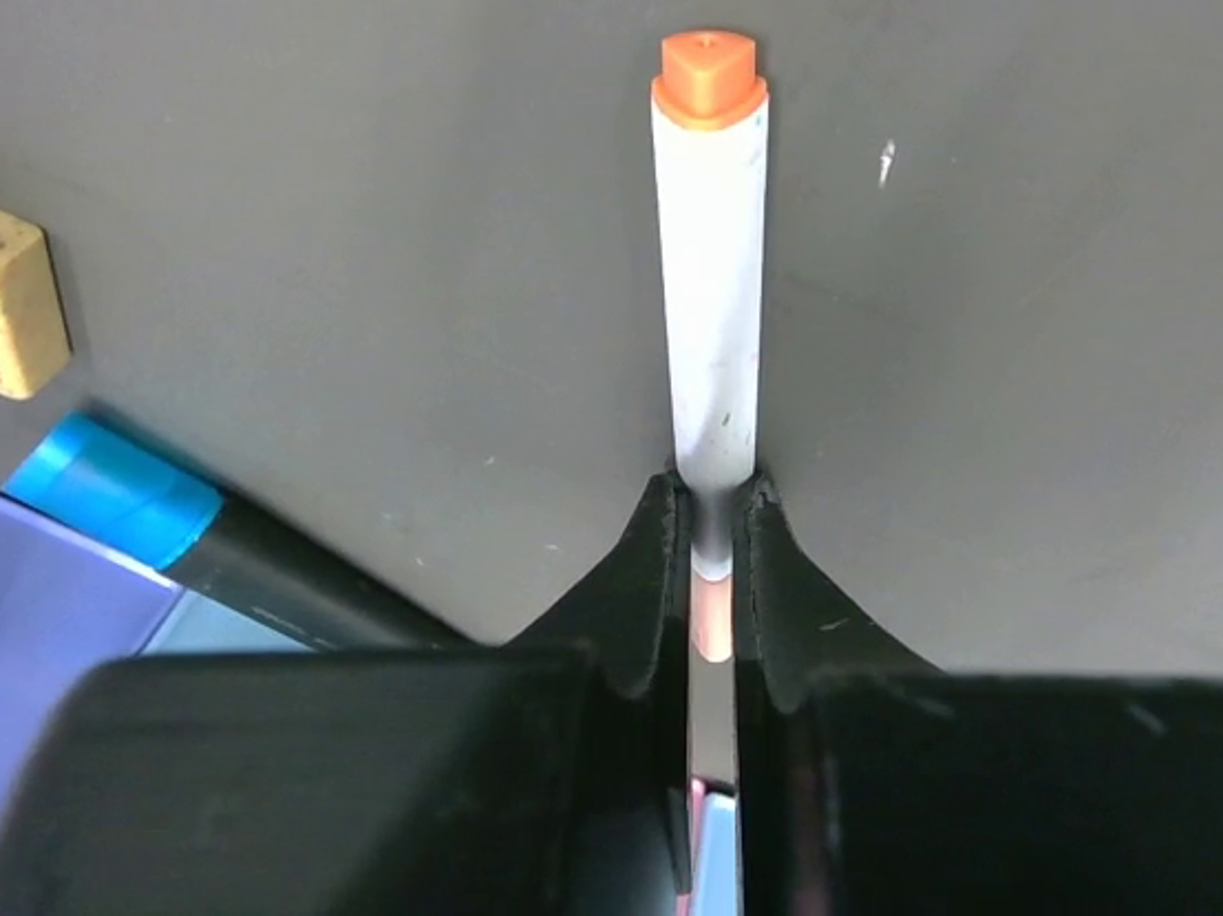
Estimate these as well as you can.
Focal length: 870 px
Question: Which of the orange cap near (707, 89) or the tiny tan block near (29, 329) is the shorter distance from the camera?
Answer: The nearer one is the orange cap.

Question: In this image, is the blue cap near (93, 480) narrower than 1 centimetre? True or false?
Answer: False

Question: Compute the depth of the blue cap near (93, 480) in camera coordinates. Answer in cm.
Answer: Roughly 16.4 centimetres from the viewpoint.

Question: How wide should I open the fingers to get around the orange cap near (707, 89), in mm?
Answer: It's about 12 millimetres across.

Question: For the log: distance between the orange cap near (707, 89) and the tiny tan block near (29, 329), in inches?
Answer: Somewhere around 5.0 inches.

